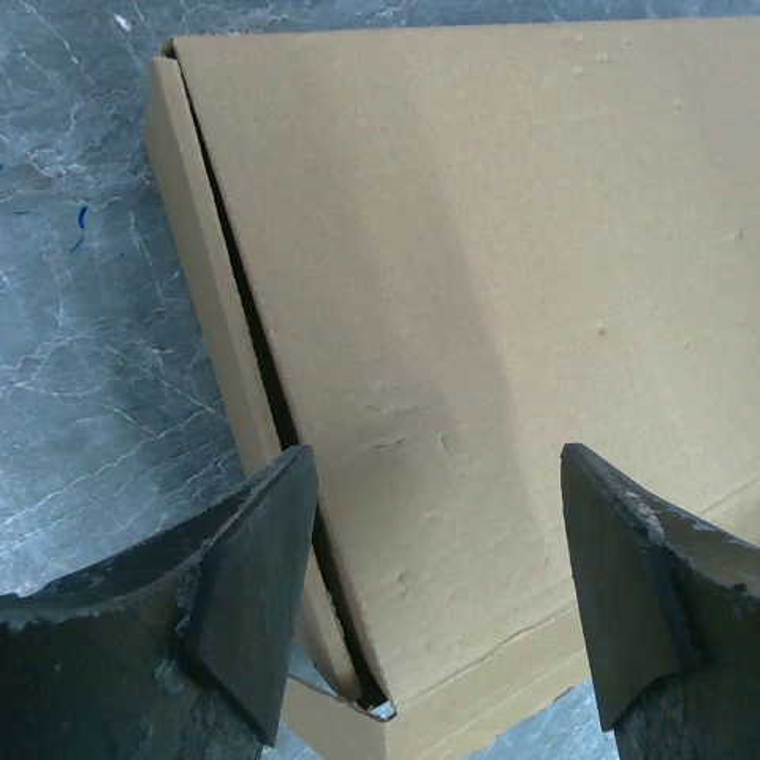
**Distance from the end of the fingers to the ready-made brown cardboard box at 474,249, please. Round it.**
7cm

